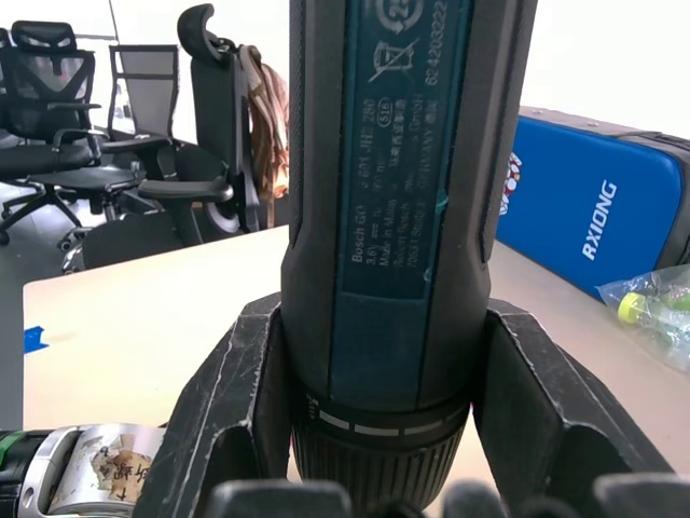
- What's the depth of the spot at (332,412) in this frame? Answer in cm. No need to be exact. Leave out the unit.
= 7
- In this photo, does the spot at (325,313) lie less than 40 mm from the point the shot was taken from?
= No.
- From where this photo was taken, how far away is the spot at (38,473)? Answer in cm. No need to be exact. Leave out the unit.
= 22
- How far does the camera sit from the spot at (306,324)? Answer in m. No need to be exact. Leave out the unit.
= 0.07
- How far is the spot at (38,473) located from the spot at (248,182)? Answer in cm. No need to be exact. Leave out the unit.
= 125
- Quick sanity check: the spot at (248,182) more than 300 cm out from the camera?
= No.
